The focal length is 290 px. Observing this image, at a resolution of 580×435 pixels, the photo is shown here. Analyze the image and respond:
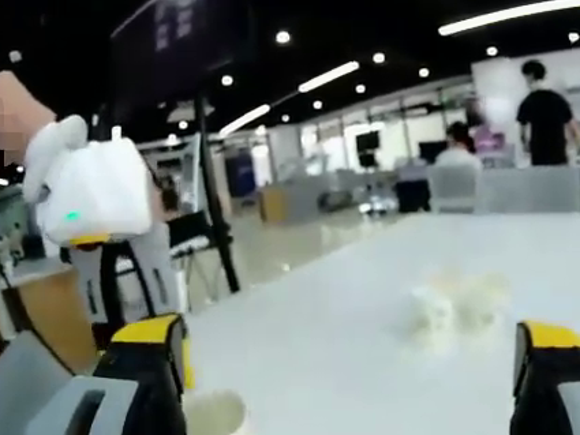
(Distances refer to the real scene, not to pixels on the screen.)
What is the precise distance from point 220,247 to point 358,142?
182.09 inches

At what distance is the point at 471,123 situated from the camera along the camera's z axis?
99.11 inches

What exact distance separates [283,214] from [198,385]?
17.952 ft

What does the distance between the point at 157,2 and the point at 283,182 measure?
5.113 meters

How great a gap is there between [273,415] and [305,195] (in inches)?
219.54

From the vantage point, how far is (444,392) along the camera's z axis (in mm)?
260

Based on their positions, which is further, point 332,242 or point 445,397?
point 332,242

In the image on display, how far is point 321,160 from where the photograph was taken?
18.349 feet

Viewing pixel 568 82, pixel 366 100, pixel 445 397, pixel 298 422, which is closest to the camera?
pixel 445 397

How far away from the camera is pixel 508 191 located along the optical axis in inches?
34.25

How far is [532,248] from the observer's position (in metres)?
0.527

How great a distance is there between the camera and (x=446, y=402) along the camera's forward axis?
242 millimetres

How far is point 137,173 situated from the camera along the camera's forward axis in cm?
16.4

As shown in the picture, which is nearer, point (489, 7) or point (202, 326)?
point (202, 326)

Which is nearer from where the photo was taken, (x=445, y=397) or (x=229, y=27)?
(x=445, y=397)

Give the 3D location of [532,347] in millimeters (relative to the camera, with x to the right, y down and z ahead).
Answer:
(74, 45, 61)

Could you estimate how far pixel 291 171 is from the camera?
5.704 metres

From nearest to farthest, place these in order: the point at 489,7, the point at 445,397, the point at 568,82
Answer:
the point at 445,397, the point at 489,7, the point at 568,82

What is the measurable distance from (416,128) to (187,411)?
593.7 cm

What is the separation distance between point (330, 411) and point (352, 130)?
18.497ft

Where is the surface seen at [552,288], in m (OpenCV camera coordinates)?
(0.458, 0.143, 0.352)

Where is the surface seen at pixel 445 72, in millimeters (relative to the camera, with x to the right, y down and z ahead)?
(2854, -2760, 4424)

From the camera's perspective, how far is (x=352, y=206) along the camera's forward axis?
5.997 meters
